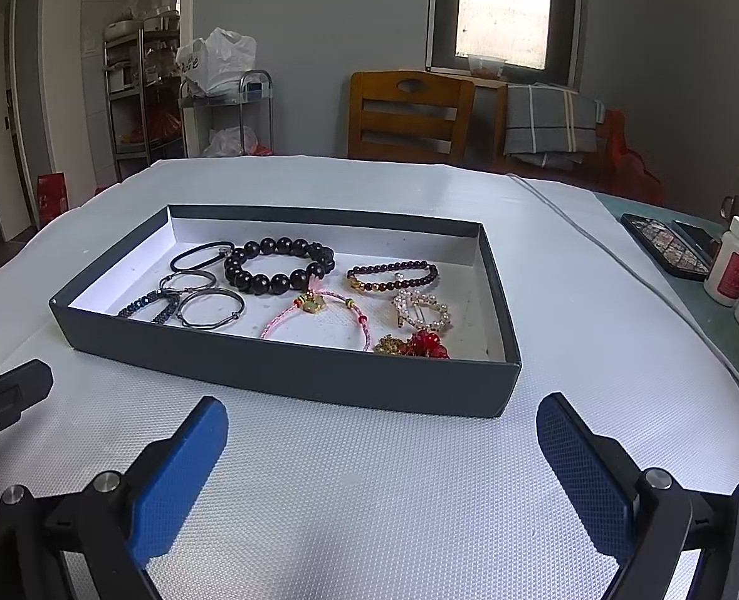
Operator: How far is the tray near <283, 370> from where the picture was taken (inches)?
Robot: 7.4 in
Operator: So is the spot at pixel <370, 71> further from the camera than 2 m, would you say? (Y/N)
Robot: N
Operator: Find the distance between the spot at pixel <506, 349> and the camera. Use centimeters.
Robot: 19.2 cm
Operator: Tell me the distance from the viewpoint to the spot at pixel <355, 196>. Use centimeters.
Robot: 45.8 cm
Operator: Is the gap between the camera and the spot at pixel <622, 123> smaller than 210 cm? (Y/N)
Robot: Y
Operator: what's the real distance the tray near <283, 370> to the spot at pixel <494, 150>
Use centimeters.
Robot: 109.9 cm
